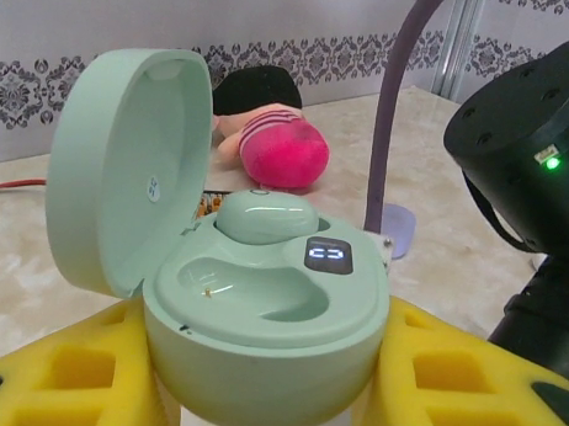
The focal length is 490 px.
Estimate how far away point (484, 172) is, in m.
0.183
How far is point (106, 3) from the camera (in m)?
0.503
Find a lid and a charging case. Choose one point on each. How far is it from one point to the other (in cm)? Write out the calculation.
Lid: at (127, 172), depth ≈ 8.9 cm
Charging case: at (264, 292), depth ≈ 8.0 cm
Offset in the image plane ≈ 3.2 cm
Depth offset = 8.9 - 8.0 = 0.9 cm
Total distance = √(offset in the image plane² + depth offset²) = √(3.2² + 0.9²) = 3.3 cm
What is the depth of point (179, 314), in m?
0.067
